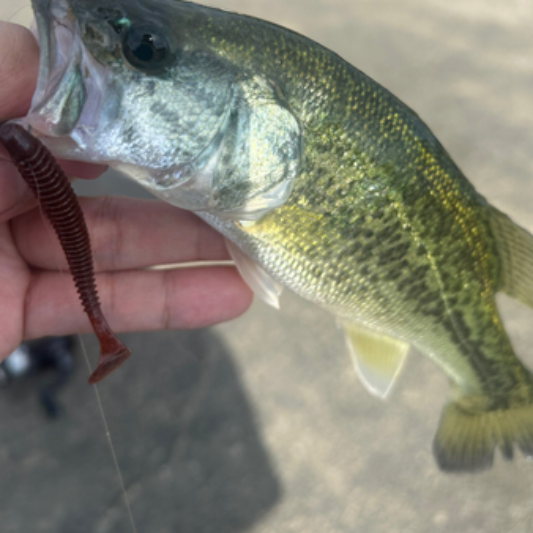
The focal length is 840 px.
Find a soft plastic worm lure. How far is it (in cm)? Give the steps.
Location: (65, 231)
Edge pixels: (14, 123), (115, 366)
Size in the image = √((115 - 14)² + (366 - 123)²) = 263 px
Actual size ≈ 7.2 cm
Depth = focal length · actual size / size in the image = 840 · 7.2 / 263 = 23.0 cm
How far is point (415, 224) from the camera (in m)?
0.266
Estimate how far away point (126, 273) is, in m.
0.318
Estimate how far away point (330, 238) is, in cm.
26.2
